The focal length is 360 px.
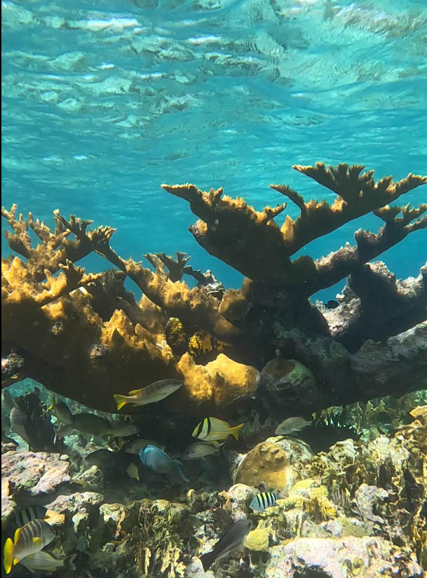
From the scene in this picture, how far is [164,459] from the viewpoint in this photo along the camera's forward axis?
348 cm

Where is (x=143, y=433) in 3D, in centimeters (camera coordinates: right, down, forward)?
(-92, 189, 474)

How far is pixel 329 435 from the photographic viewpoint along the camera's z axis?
5266 mm

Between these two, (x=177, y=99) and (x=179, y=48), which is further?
(x=177, y=99)

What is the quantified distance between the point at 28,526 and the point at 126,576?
1.01 meters

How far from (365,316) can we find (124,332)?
4.15 m

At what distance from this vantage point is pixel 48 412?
6.12m

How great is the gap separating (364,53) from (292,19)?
129 inches

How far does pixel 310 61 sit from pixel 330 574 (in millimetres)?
15278

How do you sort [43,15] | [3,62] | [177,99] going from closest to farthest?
[43,15] < [3,62] < [177,99]

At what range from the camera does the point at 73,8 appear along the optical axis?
36.0 feet

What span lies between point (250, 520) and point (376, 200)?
421 cm

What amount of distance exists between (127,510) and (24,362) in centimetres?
182

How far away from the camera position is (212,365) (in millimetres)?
4938

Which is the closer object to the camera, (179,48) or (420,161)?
(179,48)

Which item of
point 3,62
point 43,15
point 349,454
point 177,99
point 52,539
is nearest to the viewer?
point 52,539

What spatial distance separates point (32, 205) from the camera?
30.0 meters

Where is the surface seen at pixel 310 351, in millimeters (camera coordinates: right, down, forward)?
(1370, 888, 5129)

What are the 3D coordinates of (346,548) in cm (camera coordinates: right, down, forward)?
(100, 197, 275)

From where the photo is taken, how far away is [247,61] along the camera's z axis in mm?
13305

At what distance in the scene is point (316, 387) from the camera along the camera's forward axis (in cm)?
501

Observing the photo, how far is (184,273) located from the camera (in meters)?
7.01
